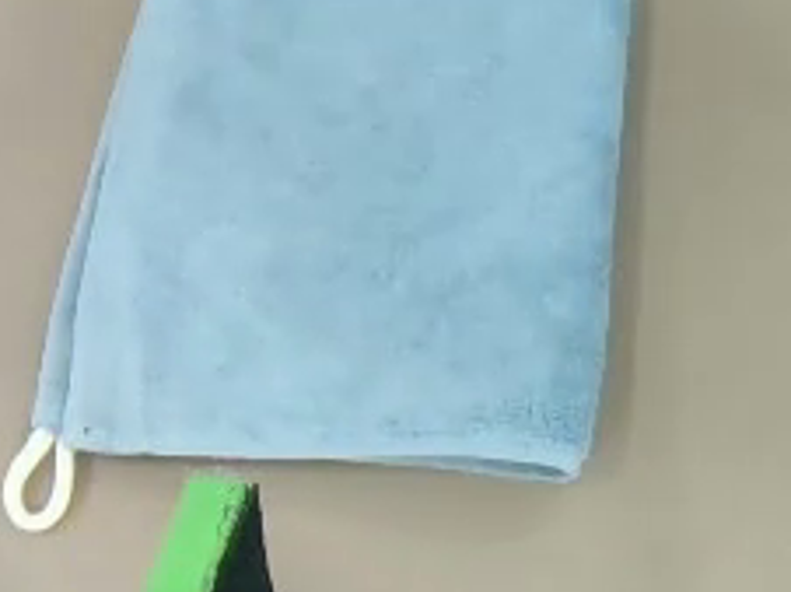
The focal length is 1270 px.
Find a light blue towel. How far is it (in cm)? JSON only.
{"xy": [344, 243], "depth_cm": 40.5}
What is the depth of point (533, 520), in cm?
37.0
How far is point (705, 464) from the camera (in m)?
0.381
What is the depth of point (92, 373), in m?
0.379
